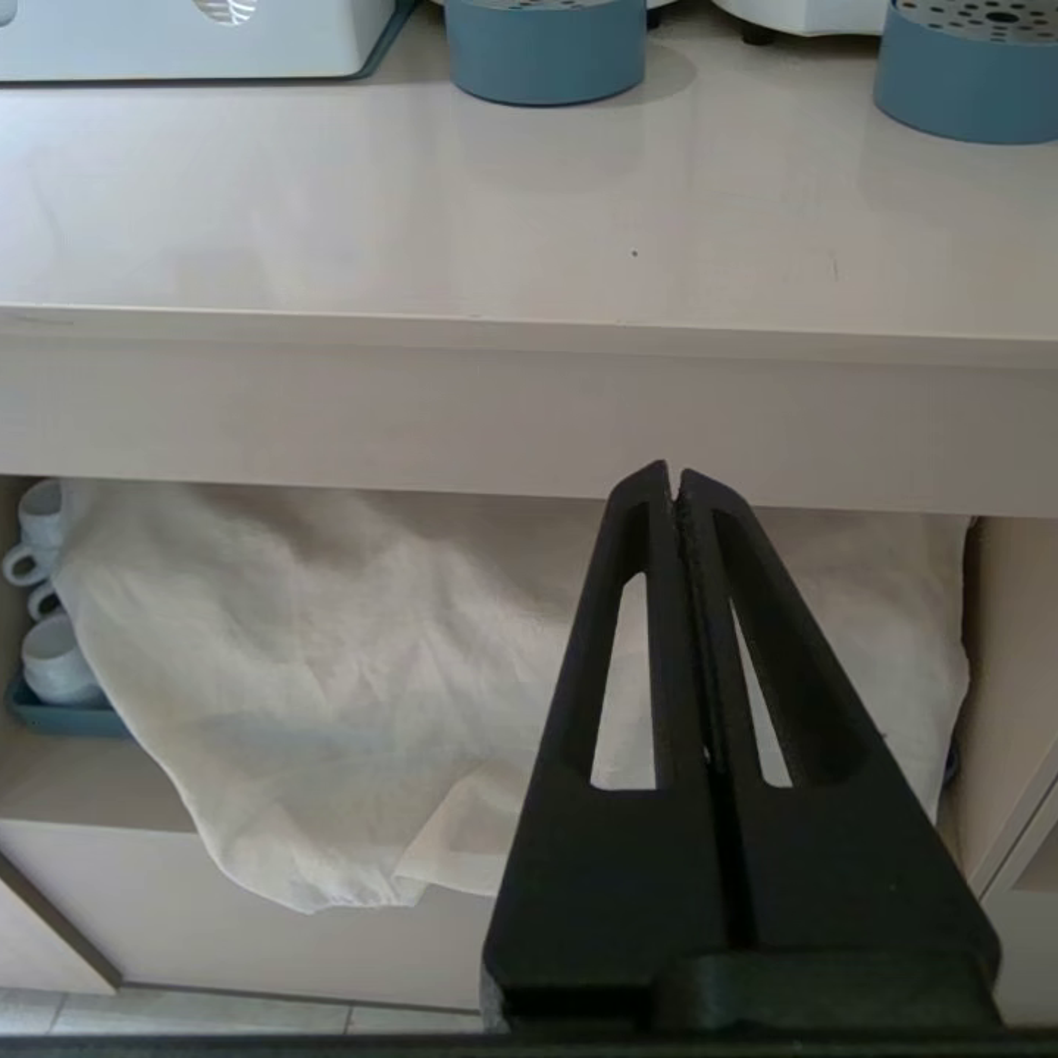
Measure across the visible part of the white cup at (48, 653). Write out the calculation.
Actual size: about 7.3 cm
Edge pixels: (36, 625), (72, 705)
Size in the image = sqrt((72 - 36)^2 + (705 - 625)^2) = 88 px
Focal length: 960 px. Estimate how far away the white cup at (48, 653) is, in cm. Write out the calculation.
Depth = focal length * actual size / size in the image = 960 * 7.3 / 88 = 79.6 cm
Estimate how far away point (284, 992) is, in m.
1.006
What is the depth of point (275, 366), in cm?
41.7
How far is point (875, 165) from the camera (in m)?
0.487
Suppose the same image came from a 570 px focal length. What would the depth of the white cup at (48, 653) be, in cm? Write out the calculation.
Depth = focal length * actual size / size in the image = 570 * 7.3 / 88 = 47.3 cm
